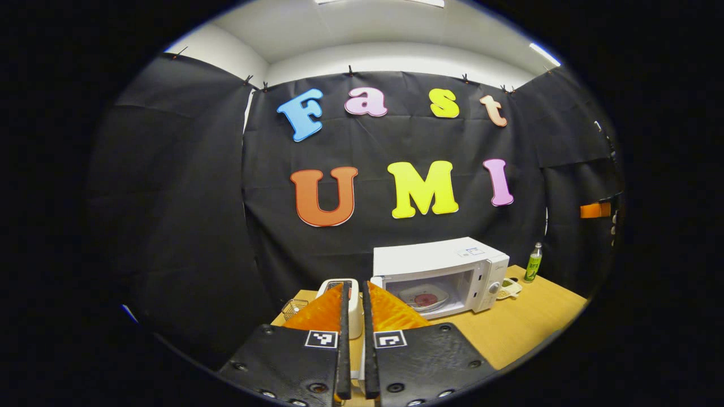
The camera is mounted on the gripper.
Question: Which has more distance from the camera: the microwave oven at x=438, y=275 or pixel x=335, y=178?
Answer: pixel x=335, y=178

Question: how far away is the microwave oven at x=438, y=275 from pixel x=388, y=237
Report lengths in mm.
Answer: roughly 403 millimetres

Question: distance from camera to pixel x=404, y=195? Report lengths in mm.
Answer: roughly 807 millimetres

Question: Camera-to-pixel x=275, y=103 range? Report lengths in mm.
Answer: roughly 795 millimetres

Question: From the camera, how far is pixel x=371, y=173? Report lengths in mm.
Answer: roughly 810 millimetres

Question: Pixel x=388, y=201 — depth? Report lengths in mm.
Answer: roughly 806 millimetres

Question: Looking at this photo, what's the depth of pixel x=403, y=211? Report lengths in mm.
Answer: roughly 805 millimetres

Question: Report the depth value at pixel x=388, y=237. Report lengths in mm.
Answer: roughly 795 millimetres

